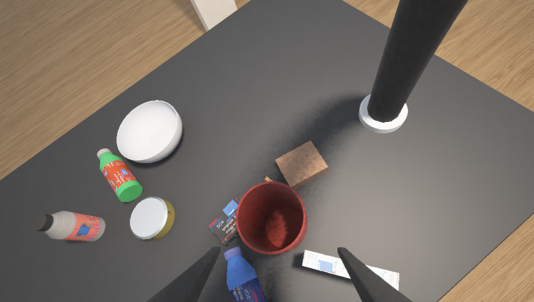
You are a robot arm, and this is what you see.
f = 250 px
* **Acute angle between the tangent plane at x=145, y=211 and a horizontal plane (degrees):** 0
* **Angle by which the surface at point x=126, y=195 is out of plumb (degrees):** 0
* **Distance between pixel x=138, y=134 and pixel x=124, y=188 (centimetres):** 15.1
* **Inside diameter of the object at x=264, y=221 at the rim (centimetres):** 9.1
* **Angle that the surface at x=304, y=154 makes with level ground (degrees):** 0
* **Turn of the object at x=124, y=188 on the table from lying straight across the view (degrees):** 46
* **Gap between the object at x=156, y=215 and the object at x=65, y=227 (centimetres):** 8.6
